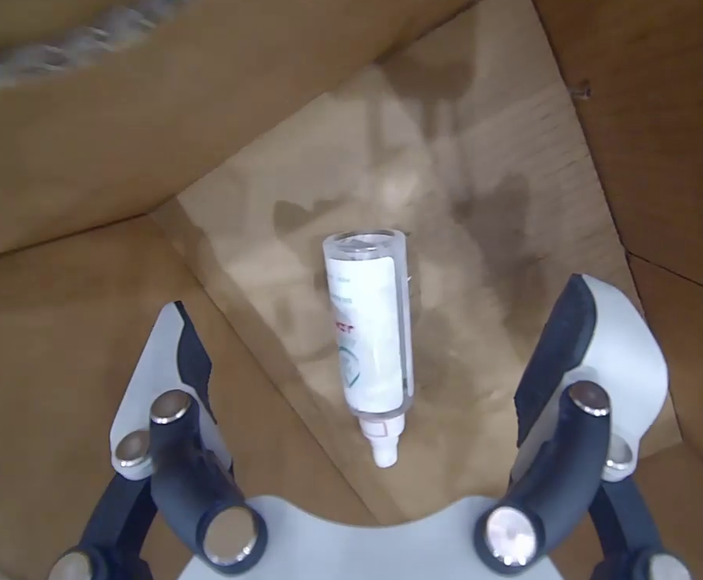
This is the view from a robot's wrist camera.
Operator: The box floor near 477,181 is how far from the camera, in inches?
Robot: 7.4 in, roughly.
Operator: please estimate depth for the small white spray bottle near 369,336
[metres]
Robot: It's 0.182 m away.
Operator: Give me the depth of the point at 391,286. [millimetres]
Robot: That's 176 mm.
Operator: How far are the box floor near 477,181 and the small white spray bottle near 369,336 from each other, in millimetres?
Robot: That's roughly 97 mm.
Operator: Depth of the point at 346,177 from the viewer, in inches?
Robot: About 7.8 in.
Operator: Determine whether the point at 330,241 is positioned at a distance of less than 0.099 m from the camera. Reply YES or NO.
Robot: NO
